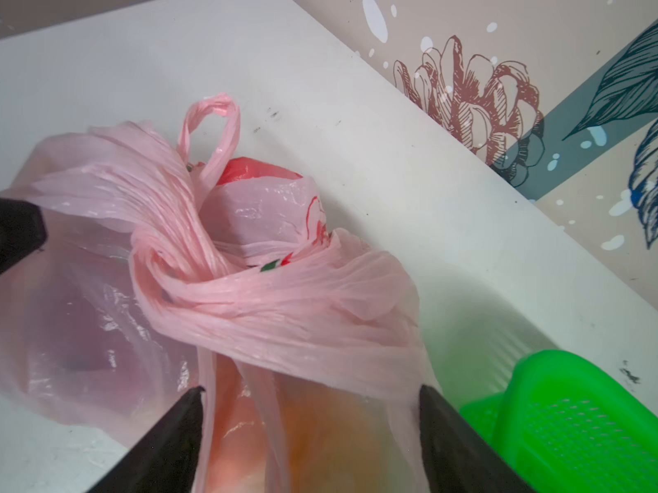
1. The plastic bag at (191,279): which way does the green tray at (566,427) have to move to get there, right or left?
Left
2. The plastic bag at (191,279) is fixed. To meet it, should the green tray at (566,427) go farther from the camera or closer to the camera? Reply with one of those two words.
Closer
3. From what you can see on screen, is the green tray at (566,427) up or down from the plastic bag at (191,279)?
Down
